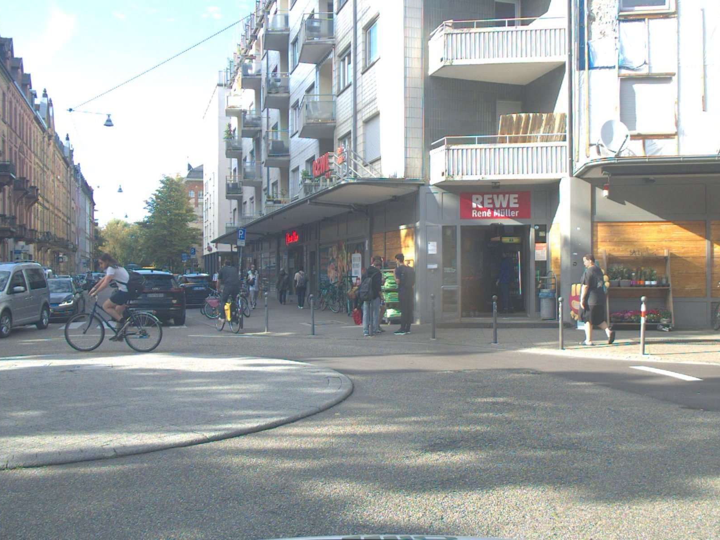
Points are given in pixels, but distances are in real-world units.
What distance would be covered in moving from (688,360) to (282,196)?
84.6 feet

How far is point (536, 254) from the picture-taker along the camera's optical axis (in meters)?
18.7

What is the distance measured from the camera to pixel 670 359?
1200 cm

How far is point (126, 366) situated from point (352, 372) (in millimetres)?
3250

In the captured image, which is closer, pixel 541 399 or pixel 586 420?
pixel 586 420

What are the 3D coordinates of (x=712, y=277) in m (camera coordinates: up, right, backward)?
(-0.17, 8.30, -17.11)

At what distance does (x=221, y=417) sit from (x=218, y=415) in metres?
0.20

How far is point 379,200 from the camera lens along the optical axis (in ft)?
72.1

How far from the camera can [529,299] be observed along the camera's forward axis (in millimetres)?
20131

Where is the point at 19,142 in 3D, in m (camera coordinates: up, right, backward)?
(9.83, -27.49, -58.65)

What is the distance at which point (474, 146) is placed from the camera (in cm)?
1809

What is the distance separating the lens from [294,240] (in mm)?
33882

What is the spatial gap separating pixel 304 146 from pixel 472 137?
43.7 feet

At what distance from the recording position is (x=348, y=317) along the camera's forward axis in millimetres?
22826

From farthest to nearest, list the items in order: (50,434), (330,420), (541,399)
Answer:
(541,399) > (330,420) > (50,434)

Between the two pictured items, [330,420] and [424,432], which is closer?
[424,432]

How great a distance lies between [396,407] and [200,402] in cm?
207

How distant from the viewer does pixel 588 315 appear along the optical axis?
14026mm

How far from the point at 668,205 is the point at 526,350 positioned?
617cm

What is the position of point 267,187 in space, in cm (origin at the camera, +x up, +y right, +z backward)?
(428, -502, -3956)

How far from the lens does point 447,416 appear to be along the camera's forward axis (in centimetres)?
733

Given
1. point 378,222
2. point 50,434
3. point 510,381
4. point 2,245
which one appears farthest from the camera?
point 2,245
